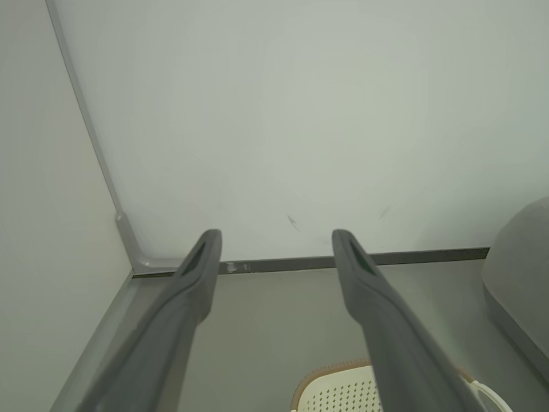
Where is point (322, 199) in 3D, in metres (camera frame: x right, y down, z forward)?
(0.141, -0.016, 0.816)

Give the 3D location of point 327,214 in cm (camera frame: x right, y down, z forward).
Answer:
(15.8, 2.6, 83.9)

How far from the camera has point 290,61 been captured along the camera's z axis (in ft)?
2.130

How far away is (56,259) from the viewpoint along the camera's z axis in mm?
573

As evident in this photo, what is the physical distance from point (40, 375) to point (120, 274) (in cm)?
31.3

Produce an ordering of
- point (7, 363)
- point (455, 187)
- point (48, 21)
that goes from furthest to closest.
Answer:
1. point (455, 187)
2. point (48, 21)
3. point (7, 363)

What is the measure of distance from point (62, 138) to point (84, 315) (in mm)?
400

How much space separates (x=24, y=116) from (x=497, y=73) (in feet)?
3.415

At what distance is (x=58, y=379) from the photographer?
0.544m

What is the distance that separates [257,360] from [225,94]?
642mm

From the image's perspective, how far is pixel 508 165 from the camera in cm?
76.0

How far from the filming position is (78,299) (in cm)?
62.7

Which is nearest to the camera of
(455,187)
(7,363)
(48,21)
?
(7,363)

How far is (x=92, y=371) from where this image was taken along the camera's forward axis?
0.633 m

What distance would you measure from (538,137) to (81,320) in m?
1.240

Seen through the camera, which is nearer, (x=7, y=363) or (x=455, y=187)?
(x=7, y=363)

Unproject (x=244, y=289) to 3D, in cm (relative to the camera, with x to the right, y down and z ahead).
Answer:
(-9.1, 25.5, 86.7)

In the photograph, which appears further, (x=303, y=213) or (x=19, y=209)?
(x=303, y=213)

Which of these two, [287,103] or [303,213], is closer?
[287,103]

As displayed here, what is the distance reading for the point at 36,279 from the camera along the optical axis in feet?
1.708

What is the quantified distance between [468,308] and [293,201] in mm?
559

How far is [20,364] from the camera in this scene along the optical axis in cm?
46.8

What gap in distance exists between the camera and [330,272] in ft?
2.942
